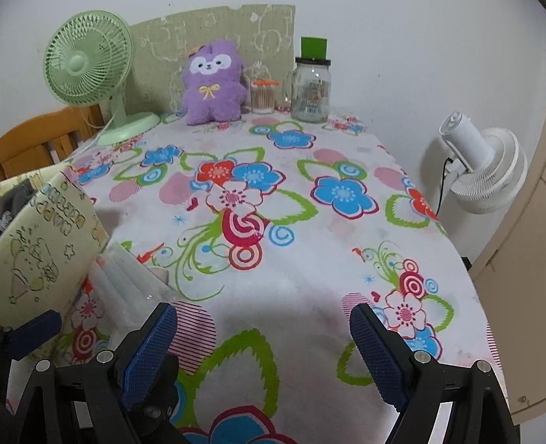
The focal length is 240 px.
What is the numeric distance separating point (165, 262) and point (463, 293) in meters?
0.28

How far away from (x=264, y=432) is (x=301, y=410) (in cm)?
2.7

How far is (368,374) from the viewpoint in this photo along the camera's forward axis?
13.0 centimetres

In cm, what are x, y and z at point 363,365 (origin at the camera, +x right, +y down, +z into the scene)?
(6.3, 9.5, 13.5)

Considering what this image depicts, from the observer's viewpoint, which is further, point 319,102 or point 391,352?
point 319,102

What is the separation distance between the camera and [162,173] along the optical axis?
31.6cm

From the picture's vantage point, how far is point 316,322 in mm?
162

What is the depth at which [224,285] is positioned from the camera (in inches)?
7.24

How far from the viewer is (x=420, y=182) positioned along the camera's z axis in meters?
0.73

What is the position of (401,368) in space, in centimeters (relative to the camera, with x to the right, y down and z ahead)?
(4.4, 4.8, 6.2)

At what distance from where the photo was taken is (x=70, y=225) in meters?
0.16

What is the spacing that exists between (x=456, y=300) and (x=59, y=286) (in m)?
0.35

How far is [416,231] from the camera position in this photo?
0.778 feet

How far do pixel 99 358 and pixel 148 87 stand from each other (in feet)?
2.25

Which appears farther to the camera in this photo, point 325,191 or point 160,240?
point 325,191

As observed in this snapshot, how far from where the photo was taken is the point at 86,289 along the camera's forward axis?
17.1cm

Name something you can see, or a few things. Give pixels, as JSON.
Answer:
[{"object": "glass jar", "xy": [310, 88]}, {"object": "green fan", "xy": [88, 61]}]

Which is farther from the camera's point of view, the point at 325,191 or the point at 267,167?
the point at 267,167
